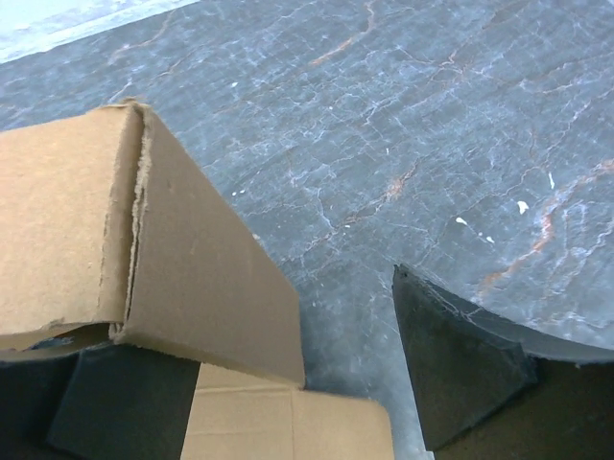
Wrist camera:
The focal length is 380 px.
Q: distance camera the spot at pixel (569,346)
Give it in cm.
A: Roughly 7.0 cm
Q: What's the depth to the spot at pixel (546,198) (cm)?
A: Roughly 28.3 cm
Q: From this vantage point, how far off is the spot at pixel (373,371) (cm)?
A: Roughly 24.7 cm
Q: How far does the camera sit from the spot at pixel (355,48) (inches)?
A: Roughly 15.0 in
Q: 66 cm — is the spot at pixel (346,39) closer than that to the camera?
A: Yes
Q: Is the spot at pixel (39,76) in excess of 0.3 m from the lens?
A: Yes
